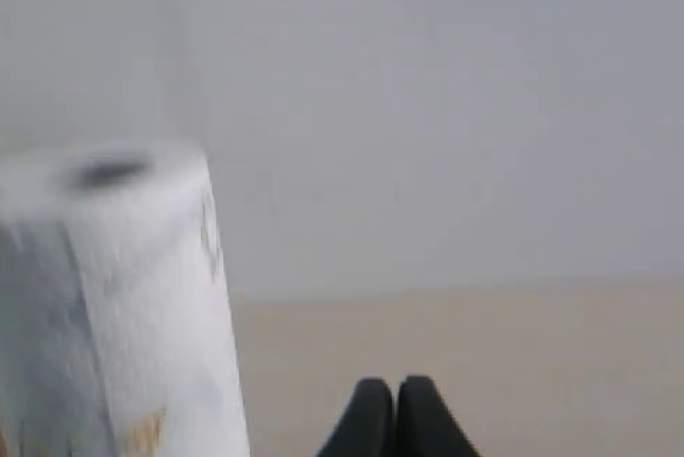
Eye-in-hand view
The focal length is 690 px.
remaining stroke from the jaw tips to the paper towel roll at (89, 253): 3.7 in
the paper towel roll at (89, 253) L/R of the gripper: left
